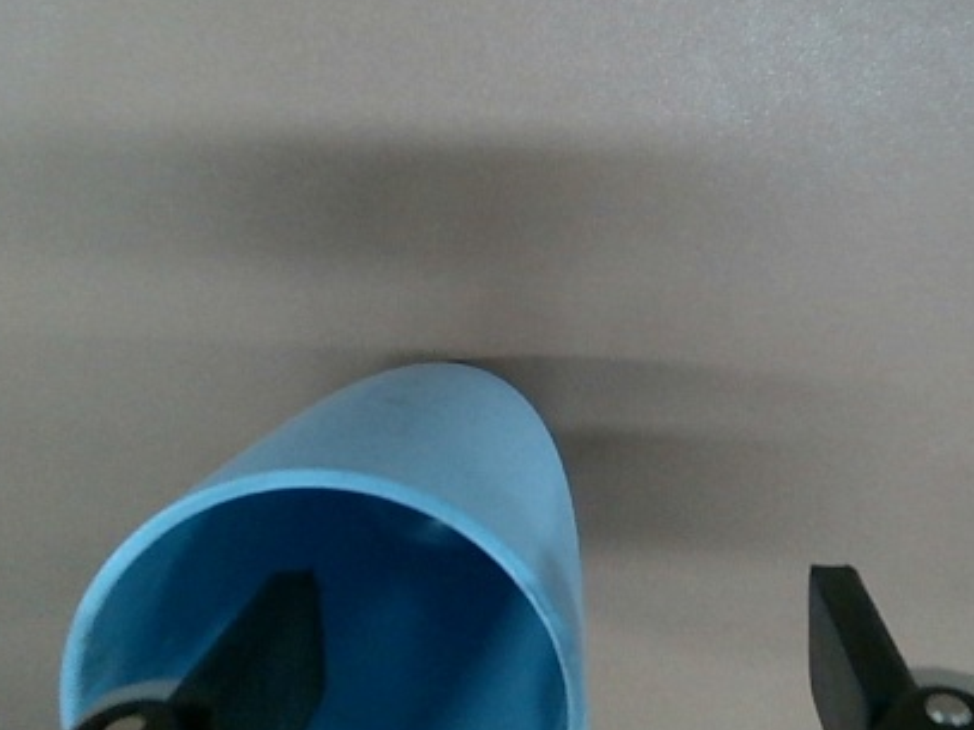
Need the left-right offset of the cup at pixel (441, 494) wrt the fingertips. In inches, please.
0.6 in left
